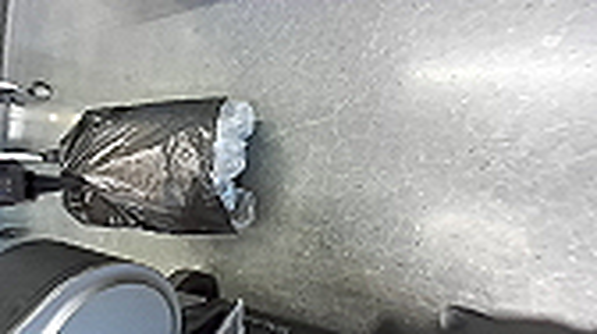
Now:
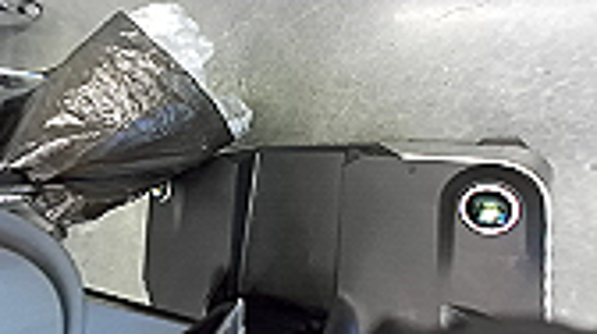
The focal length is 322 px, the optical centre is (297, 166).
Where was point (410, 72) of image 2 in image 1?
[376, 225]
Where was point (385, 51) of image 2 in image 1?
[350, 195]
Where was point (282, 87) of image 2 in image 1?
hidden
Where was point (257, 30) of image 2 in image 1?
hidden
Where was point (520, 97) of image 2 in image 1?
[505, 285]
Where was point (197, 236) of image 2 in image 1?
out of view
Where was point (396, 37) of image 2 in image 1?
[362, 181]
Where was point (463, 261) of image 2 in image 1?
out of view
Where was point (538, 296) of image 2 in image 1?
out of view
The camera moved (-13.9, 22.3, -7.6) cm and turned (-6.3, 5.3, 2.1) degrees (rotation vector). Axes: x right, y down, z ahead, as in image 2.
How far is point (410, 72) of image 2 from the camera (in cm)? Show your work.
In image 1: (376, 225)
Lens distortion: small
Without the rotation = (376, 225) rotated by (6.3, -5.3, -2.1) degrees = (346, 186)
Disparity in y = 186 - 72 = 114 px
Pixels from centre = 186 - 166 = 20 px
Depth = (focal length * move down - pixels from centre * move ahead) / disparity = (322 * 22.3 - 20 * (-7.6)) / 114 = (7180.6 - (-152)) / 114 = 7332.6 / 114 = 64.3 cm
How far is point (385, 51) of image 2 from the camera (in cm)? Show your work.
In image 1: (350, 195)
Lens distortion: small
Without the rotation = (350, 195) rotated by (6.3, -5.3, -2.1) degrees = (320, 158)
Disparity in y = 158 - 51 = 107 px
Pixels from centre = 158 - 166 = -8 px
Depth = (focal length * move down - pixels from centre * move ahead) / disparity = (322 * 22.3 - (-8) * (-7.6)) / 107 = (7180.6 - 60.8) / 107 = 7119.8 / 107 = 66.5 cm
